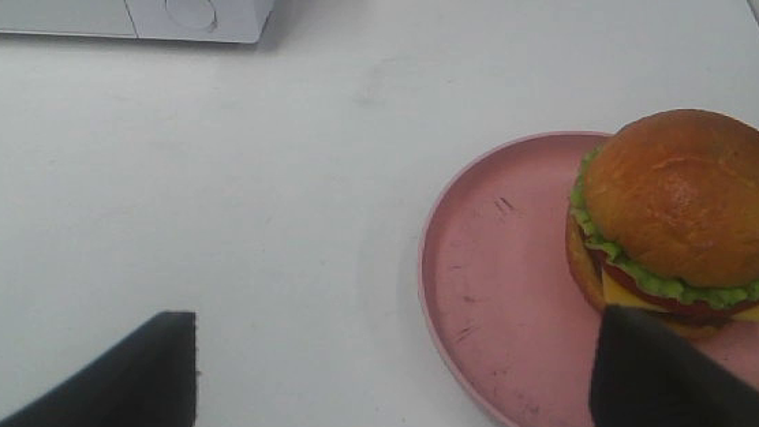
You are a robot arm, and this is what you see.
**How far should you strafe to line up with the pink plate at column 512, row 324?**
Right: 7 centimetres.

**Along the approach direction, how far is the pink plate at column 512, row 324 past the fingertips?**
~22 centimetres.

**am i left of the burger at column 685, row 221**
Yes.

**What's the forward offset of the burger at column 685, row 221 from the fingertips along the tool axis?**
~18 centimetres.

